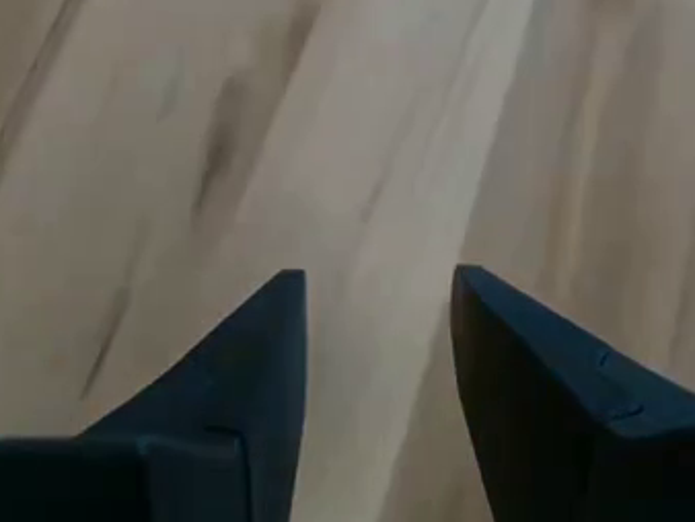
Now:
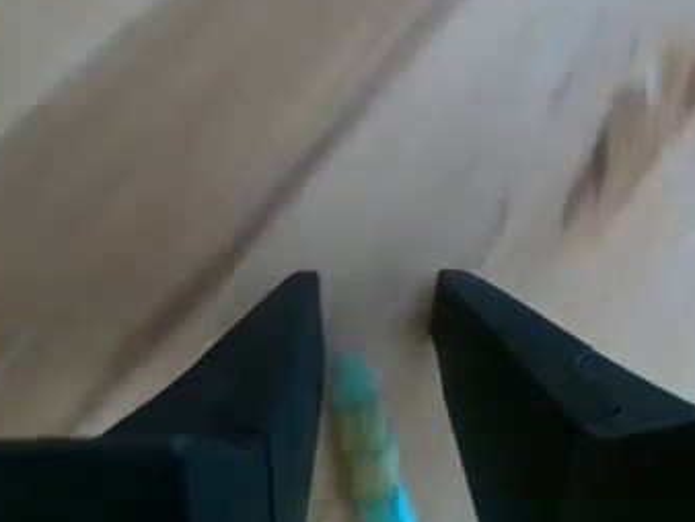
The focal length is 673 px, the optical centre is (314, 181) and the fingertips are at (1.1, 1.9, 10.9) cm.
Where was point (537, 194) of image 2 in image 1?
[169, 201]
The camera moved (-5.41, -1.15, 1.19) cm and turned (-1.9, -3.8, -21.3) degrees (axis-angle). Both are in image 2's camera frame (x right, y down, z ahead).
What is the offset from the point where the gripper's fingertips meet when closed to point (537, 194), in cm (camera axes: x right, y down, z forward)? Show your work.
Same point in image 1: (169, 201)
Lens distortion: small
Corrected for the turn = (169, 201) rotated by (1.9, 3.8, 21.3) degrees = (221, 134)
Parallax in x = 221 − 537 = -316 px
Pixels from centre = 221 − 314 = -93 px
Depth = (focal length × move right − pixels from centre × move ahead) ÷ parallax = (673 × (-5.41) − (-93) × 1.19) ÷ (-316) = (-3640.93 − (-110.67)) ÷ (-316) = -3530.26 ÷ (-316) = 11.2 cm
Right of the camera = (x − centre x) × depth ÷ focal length = (537 − 314) × 11.2 ÷ 673 = 3.7 cm
Down from the camera = (y − centre y) × depth ÷ focal length = (194 − 181) × 11.2 ÷ 673 = 0.2 cm
Offset = (right, down, depth) − fingertips = (3.7, 0.2, 11.2) − (1.1, 1.9, 10.9) = (2.6, -1.7, 0.3) cm
If I closed now, would that point be between the fingertips? maybe
